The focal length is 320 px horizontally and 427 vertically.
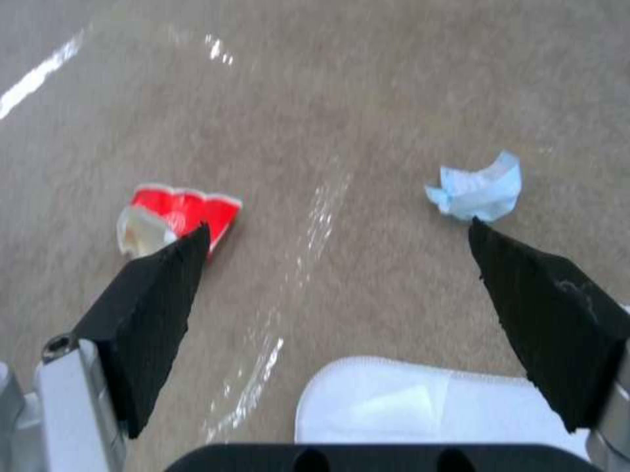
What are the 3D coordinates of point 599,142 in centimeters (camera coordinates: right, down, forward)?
(40.8, -10.1, 45.7)

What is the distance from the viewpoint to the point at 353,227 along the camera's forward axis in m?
0.421

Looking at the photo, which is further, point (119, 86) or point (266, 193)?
point (119, 86)

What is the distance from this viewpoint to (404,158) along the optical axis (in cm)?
46.8

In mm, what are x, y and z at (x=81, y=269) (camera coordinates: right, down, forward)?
(-308, 33, 417)

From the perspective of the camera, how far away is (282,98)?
1.792 ft

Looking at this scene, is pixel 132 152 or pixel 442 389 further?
pixel 132 152

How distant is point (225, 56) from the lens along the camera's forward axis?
2.006 feet

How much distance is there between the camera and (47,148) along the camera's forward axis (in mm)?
525

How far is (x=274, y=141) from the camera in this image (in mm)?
501

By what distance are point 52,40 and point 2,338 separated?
53.1cm

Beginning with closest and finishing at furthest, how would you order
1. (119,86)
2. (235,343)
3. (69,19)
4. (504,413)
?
(504,413) < (235,343) < (119,86) < (69,19)

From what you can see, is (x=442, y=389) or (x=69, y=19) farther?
(x=69, y=19)

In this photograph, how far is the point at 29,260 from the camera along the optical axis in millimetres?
428

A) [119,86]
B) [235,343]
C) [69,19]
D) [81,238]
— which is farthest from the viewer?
[69,19]

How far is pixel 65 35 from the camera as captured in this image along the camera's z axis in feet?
2.235

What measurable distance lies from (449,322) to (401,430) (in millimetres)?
109

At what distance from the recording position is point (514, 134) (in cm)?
47.5

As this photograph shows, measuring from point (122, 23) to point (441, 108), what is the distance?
67.4cm

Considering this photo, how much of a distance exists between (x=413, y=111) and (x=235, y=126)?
288mm

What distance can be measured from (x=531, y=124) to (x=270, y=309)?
0.440 m

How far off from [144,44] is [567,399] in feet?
2.533

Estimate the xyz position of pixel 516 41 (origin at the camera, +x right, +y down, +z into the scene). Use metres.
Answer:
(0.362, -0.264, 0.573)
